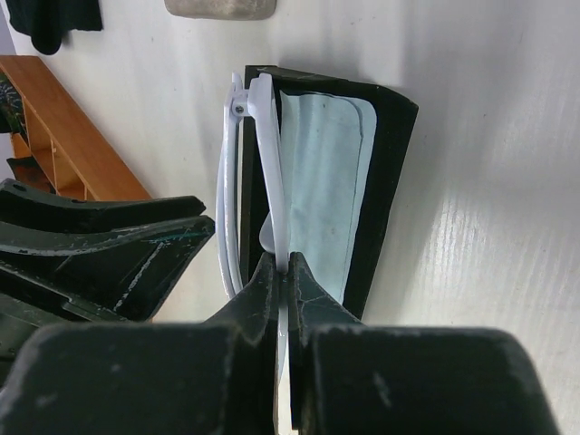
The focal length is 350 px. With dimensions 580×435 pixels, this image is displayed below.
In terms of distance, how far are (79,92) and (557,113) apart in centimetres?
47.0

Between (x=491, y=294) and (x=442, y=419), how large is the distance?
15.7 cm

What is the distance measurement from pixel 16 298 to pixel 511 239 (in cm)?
23.4

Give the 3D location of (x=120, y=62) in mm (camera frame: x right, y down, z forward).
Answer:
(-161, -148, 332)

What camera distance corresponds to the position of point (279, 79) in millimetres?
172

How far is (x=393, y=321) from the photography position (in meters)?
0.207

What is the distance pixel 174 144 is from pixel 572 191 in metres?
0.279

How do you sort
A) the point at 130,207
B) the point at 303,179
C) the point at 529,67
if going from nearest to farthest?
the point at 529,67 < the point at 303,179 < the point at 130,207

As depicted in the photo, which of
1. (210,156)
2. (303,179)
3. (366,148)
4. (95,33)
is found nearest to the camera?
(366,148)

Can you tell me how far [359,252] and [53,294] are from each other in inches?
6.55

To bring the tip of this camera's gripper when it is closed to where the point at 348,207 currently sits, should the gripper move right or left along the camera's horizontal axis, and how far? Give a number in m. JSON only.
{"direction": "right", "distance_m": 0.035}

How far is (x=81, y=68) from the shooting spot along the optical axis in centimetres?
39.4

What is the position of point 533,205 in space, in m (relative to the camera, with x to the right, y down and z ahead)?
(0.098, -0.005, 0.141)

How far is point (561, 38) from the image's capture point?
0.394 feet

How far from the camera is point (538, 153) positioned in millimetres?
134

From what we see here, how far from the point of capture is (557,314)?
0.147 metres

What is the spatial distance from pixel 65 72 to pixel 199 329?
0.512 m

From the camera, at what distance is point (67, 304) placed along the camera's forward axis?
186 millimetres

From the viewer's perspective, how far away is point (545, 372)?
157 mm

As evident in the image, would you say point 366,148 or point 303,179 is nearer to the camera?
point 366,148

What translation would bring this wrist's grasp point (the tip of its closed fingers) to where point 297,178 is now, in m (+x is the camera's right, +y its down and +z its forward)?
(0.006, -0.041, 0.064)

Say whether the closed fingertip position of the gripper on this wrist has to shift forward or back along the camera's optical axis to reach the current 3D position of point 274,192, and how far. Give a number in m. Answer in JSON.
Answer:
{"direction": "back", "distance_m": 0.031}

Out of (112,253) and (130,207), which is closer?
(112,253)

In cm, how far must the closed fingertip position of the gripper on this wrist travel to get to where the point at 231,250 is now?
2.5

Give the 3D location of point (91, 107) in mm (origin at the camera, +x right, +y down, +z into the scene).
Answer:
(-230, -130, 408)

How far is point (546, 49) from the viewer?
12.3 cm

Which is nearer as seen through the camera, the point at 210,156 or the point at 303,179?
the point at 303,179
